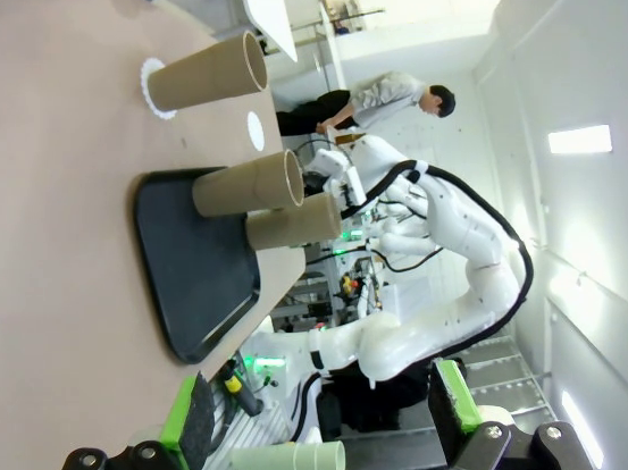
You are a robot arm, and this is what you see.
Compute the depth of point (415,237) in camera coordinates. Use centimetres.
247.1 centimetres
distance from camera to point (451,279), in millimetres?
5122 millimetres
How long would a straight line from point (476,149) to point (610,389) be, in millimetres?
3453 millimetres
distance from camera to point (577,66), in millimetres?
2531 millimetres
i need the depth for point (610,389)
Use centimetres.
255.7 centimetres
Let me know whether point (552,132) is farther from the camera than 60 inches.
yes
